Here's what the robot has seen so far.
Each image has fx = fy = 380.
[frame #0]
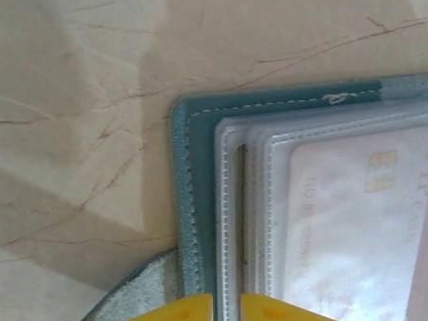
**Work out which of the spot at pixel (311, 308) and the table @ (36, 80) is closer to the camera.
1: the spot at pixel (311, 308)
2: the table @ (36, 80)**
2: the table @ (36, 80)

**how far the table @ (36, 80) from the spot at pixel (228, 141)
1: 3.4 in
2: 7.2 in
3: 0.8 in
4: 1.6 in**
4: 1.6 in

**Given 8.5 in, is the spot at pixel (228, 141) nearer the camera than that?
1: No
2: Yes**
2: Yes

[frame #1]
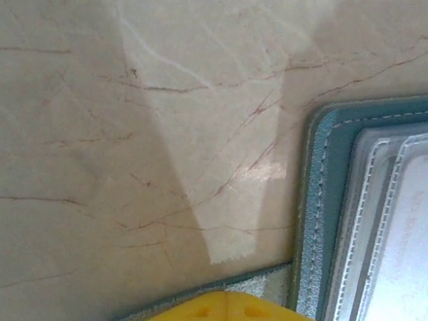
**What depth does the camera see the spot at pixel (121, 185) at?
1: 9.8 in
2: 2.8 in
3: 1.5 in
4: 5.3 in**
2: 2.8 in

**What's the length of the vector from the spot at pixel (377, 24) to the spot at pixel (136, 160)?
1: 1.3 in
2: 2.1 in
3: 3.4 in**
2: 2.1 in

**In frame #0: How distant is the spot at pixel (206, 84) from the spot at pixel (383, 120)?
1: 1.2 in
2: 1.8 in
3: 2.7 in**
2: 1.8 in

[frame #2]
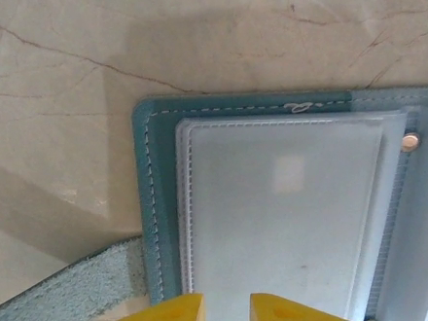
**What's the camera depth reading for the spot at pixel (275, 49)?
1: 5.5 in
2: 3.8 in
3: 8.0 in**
2: 3.8 in

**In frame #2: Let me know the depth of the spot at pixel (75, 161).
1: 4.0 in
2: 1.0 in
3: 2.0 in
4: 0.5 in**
1: 4.0 in

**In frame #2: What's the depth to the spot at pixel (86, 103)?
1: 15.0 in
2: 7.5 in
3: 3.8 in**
3: 3.8 in

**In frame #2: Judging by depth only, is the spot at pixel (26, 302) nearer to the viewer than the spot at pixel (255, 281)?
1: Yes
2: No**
1: Yes

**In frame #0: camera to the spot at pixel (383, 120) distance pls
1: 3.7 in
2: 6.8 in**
1: 3.7 in

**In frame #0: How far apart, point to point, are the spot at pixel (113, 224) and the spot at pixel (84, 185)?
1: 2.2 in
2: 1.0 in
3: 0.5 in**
3: 0.5 in

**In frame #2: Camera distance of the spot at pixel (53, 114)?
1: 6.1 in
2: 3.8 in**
2: 3.8 in

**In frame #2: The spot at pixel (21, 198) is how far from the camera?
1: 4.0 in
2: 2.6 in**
1: 4.0 in

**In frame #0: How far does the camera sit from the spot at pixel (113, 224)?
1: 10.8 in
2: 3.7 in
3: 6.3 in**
2: 3.7 in

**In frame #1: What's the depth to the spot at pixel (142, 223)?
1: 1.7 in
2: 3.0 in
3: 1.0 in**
2: 3.0 in

